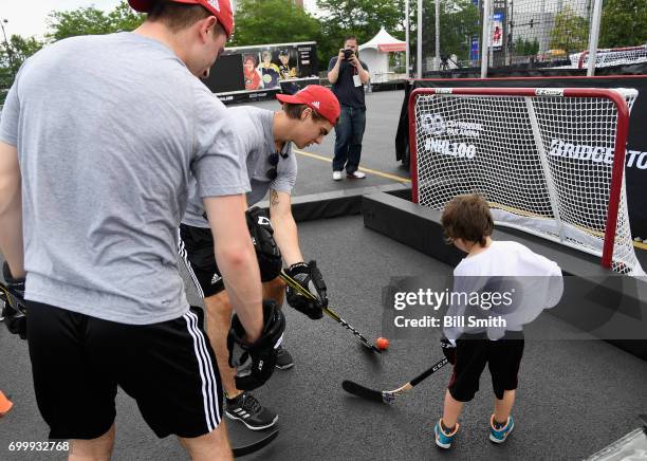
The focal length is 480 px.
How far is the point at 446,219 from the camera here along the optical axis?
80.0 inches

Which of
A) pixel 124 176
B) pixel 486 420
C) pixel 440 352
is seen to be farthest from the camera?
pixel 440 352

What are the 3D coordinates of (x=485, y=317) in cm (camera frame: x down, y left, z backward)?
(37, -69, -204)

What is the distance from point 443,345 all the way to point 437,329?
3.51 feet

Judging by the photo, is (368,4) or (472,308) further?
(368,4)

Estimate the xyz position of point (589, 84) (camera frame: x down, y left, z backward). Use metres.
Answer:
(-1.37, -2.49, -4.48)

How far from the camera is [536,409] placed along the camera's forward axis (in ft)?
8.04

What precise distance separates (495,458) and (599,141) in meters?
2.60

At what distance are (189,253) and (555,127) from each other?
3235 millimetres

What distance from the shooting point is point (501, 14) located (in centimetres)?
589

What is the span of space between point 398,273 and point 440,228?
1.75ft

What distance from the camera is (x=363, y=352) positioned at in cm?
306

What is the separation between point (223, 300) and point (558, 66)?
547 centimetres

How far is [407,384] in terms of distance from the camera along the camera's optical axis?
2.46 m

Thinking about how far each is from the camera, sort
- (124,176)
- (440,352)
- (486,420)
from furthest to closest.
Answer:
(440,352) → (486,420) → (124,176)

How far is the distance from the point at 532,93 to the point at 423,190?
1.62 m

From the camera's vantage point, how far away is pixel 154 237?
4.01 feet

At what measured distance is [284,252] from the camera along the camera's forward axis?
2.70 meters

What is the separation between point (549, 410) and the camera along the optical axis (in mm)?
2438

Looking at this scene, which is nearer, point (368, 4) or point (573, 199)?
point (573, 199)

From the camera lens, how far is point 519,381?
2.67 meters

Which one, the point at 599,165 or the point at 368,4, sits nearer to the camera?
the point at 599,165

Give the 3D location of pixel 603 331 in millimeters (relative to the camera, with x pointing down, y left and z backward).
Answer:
(623, -1726, -2959)
